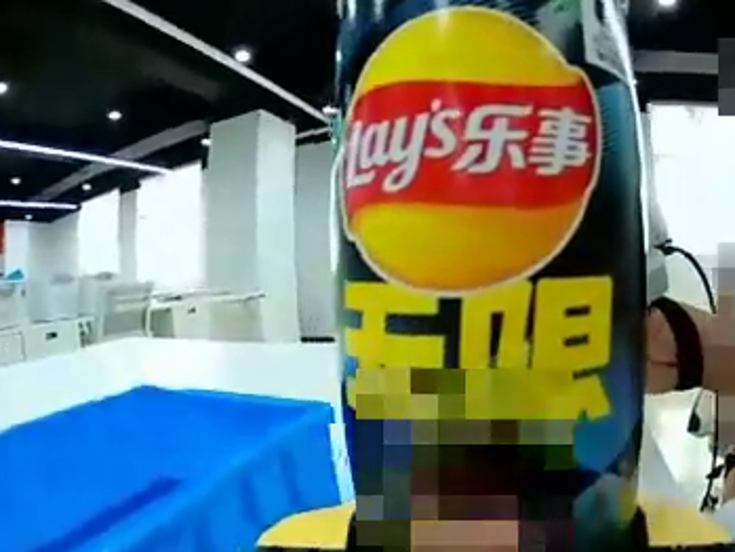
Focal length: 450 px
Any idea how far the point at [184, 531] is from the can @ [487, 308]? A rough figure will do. 0.12m
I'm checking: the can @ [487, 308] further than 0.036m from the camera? yes
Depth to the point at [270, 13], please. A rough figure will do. 2.97m
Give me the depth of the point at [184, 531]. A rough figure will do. 0.11m
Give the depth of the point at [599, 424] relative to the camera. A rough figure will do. 0.06m
